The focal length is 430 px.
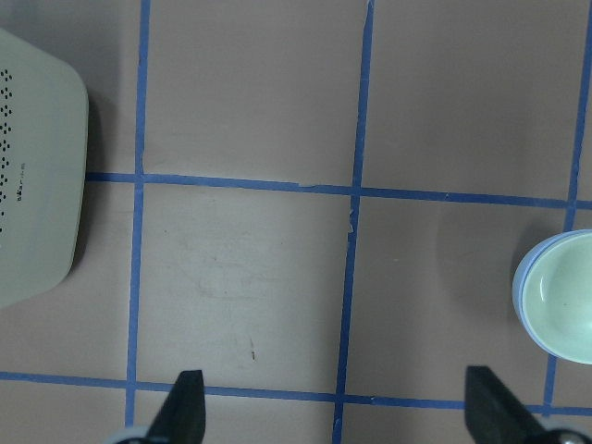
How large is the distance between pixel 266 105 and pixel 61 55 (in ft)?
0.747

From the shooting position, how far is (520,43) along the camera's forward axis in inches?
18.16

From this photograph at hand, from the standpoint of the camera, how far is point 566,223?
1.574 ft

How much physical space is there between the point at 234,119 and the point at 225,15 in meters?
0.110

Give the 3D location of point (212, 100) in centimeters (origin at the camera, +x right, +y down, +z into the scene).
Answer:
(-9.4, -13.4, 46.6)

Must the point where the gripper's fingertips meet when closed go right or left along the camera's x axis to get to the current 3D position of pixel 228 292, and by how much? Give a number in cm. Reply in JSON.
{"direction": "left", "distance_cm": 9.2}

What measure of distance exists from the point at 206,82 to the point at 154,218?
159mm

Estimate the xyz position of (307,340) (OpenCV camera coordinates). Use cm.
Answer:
(1.0, 13.3, 48.7)

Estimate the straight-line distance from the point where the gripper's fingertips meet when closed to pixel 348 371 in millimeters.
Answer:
352

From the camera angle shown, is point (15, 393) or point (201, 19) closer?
point (201, 19)

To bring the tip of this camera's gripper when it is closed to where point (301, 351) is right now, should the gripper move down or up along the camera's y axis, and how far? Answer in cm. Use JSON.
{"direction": "down", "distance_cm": 8.9}

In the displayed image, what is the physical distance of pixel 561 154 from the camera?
47.2 cm

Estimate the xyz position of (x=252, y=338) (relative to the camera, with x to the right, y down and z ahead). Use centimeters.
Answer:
(-5.2, 13.0, 48.7)

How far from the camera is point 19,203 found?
353mm

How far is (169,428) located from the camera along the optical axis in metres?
0.110

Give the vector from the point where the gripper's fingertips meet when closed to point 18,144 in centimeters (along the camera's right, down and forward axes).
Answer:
(-23.7, -12.1, 18.2)

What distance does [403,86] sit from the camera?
0.465m

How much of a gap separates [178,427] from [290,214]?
1.204ft

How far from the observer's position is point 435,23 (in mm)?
459

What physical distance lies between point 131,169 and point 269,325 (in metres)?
0.231

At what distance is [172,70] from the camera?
1.520 ft

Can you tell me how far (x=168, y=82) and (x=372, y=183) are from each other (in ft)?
0.810

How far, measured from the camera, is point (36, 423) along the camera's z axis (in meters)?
0.495
